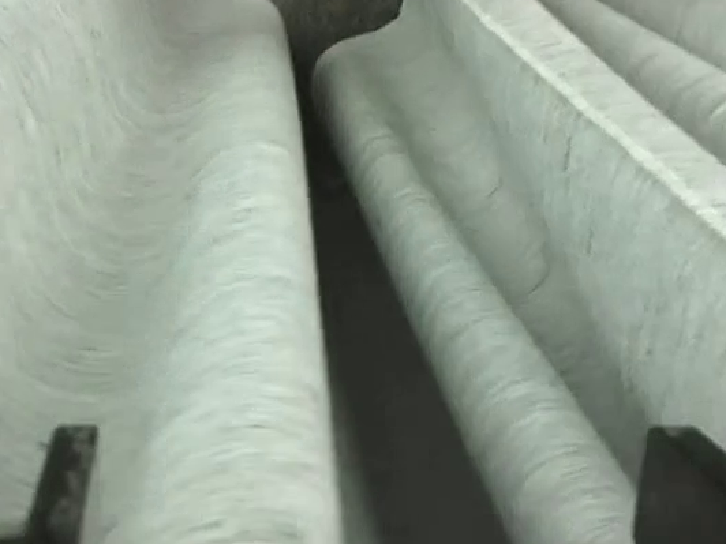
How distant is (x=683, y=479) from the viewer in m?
0.156

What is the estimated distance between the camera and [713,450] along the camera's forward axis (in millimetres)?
153

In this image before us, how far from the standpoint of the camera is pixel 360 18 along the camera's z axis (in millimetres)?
1449

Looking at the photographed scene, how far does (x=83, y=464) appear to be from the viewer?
0.138 metres
